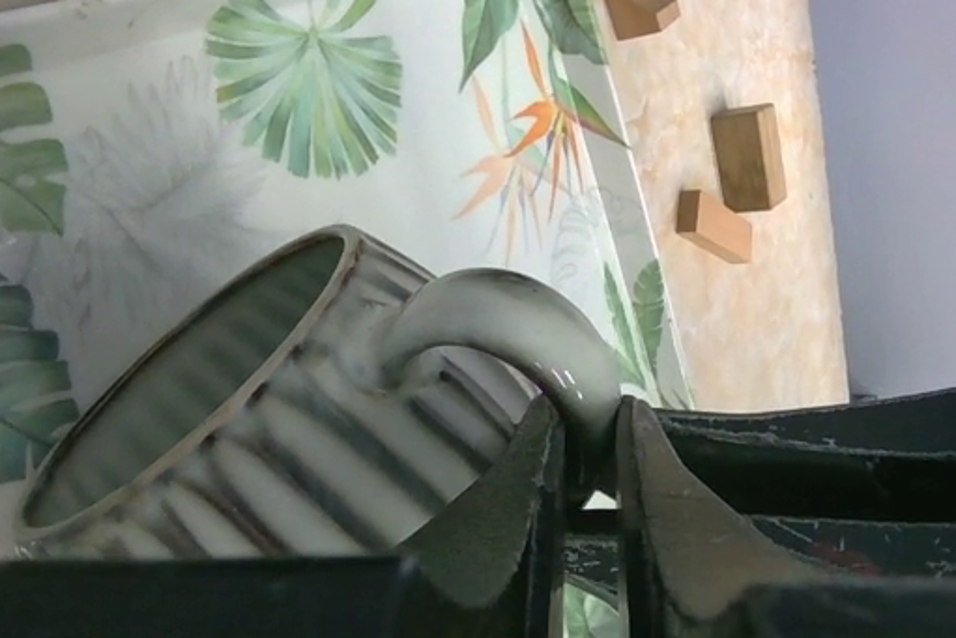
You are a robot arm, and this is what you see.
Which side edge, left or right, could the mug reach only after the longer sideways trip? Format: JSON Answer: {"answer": "right"}
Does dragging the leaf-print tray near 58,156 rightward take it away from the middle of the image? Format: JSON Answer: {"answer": "no"}
